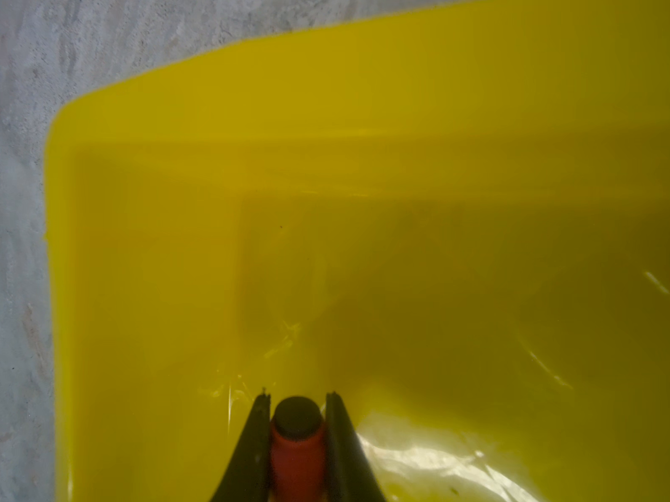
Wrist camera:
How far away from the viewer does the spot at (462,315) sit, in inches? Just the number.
4.3
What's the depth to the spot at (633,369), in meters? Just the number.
0.097
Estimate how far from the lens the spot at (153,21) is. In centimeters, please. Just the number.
14.2
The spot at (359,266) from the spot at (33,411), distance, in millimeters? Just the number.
289
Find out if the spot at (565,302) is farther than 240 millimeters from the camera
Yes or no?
no
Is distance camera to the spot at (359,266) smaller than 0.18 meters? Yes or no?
yes
